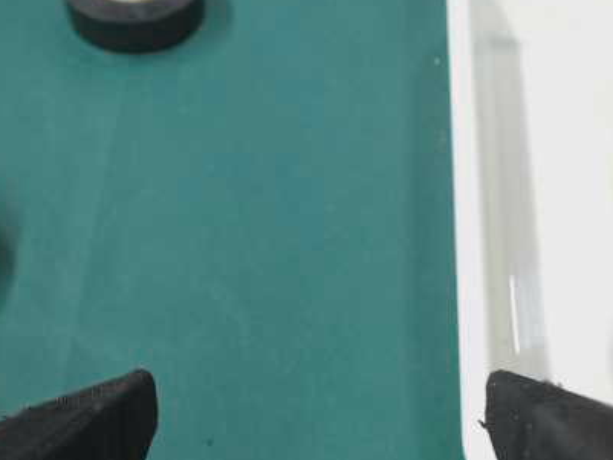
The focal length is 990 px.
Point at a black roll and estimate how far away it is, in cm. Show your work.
Location: (120, 16)
Opposite edges: (71, 17), (201, 17)
Size in the image = 201 - 71 = 130 px
Real size ≈ 5.9 cm
Distance from the camera = focal length × real size / size in the image = 990 × 5.9 / 130 = 44.9 cm
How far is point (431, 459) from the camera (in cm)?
35.4
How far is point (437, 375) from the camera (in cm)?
37.3
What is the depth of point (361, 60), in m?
0.47
